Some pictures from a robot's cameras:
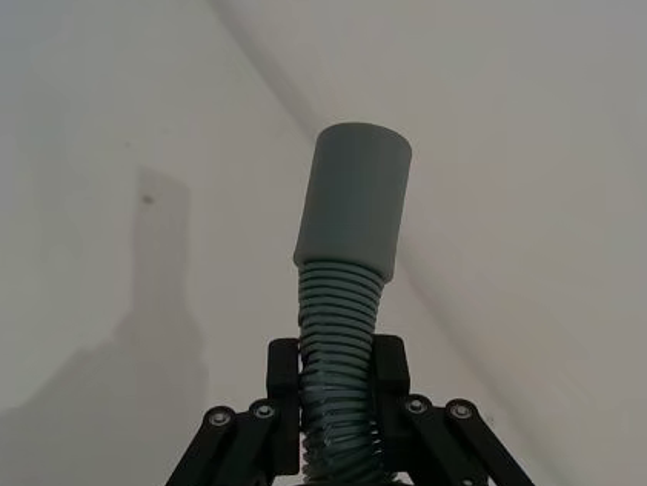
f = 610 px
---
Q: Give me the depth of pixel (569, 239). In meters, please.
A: Approx. 0.393 metres.
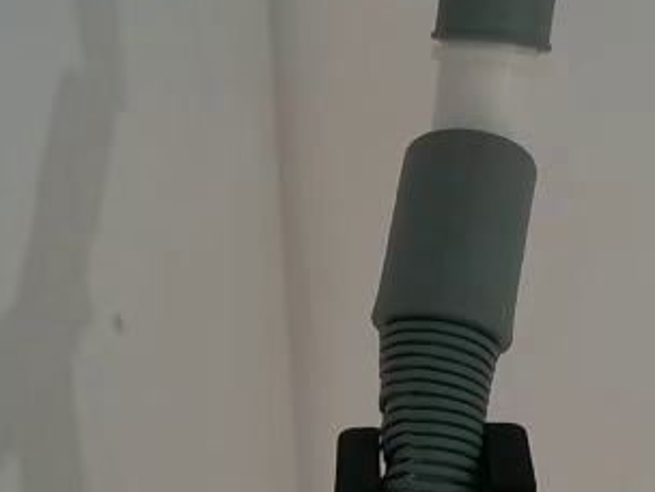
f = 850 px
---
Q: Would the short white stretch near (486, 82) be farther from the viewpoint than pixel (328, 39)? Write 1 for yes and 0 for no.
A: 0
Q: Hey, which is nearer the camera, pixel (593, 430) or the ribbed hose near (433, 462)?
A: The ribbed hose near (433, 462).
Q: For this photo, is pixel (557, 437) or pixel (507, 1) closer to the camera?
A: Pixel (507, 1).
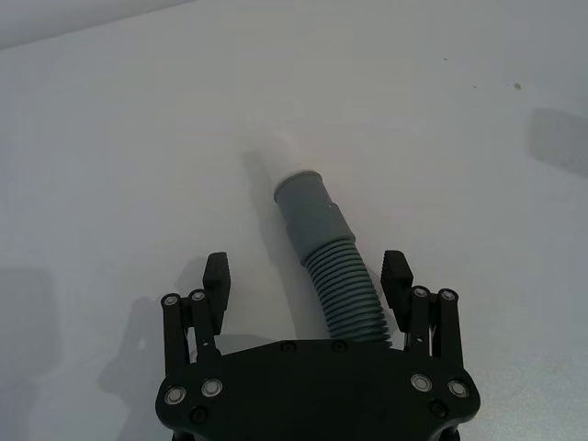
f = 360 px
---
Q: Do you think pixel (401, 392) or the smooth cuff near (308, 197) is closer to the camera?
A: Pixel (401, 392).
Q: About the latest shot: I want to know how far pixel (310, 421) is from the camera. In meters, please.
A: Approx. 0.088 metres.
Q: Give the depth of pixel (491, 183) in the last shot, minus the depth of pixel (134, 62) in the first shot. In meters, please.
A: -0.123 metres.
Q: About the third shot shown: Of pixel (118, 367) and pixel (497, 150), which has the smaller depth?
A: Pixel (118, 367).
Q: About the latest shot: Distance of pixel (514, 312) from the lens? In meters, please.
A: Approx. 0.173 metres.
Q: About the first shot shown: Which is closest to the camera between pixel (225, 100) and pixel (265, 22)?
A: Pixel (225, 100).
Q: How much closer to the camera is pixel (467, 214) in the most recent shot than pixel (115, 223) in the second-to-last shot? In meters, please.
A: 0.072 metres.
